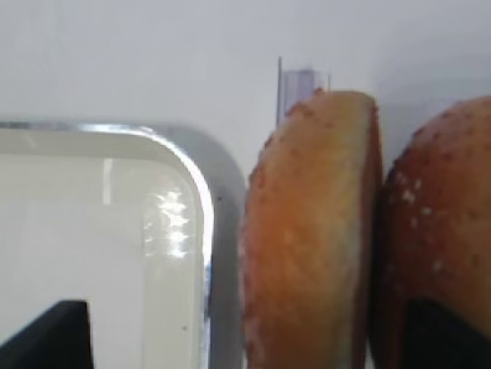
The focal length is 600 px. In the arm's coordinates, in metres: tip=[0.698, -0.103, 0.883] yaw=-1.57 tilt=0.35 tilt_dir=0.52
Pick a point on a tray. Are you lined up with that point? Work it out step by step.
Tray: at (35, 259)
Spot straight below the gripper: (246, 339)
Error right in the picture: about -0.096 m
Error up in the picture: about 0.000 m
Picture right, in the arm's axes = (cos(yaw), sin(yaw)) = (cos(-1.57), sin(-1.57)) = (0.001, -1.000)
Picture up, in the arm's axes = (-sin(yaw), cos(yaw)) = (1.000, 0.001)
Move = error right * picture right + error up * picture up = -0.096 * (0.001, -1.000) + 0.000 * (1.000, 0.001) = (0.000, 0.096) m
Goal = tip + move = (0.698, -0.103) + (0.000, 0.096) = (0.698, -0.007) m
Length of the move = sqrt(0.000^2 + 0.096^2) = 0.096 m
Lined up (within 0.02 m)? 0.096 >= 0.02, so no
